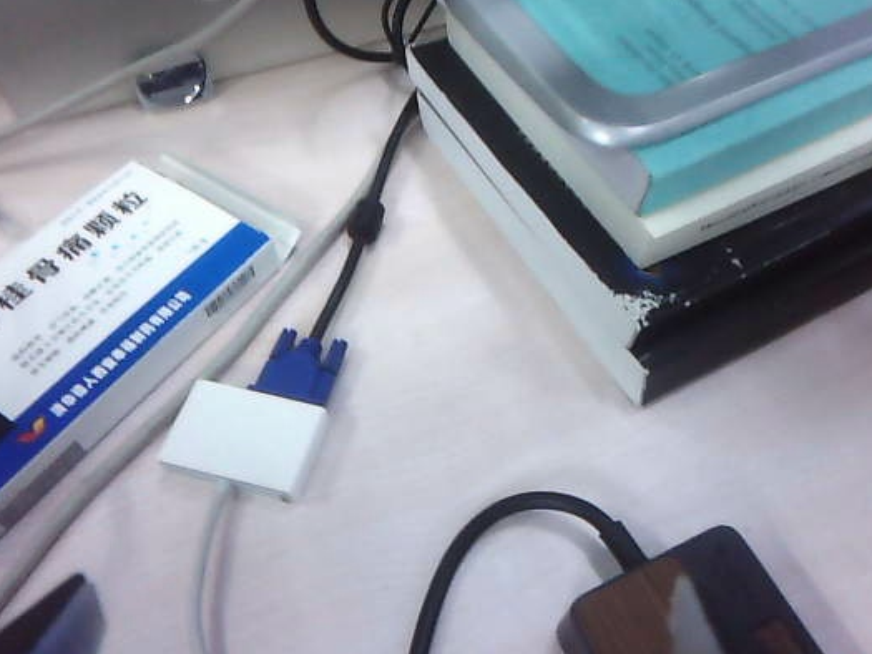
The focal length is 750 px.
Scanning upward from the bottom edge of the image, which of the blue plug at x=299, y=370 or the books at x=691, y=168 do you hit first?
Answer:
the blue plug
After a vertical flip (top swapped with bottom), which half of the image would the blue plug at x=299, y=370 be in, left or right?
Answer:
left
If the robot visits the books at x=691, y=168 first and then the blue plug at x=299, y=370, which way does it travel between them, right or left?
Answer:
left
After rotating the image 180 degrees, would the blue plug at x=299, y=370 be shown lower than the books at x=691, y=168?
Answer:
no
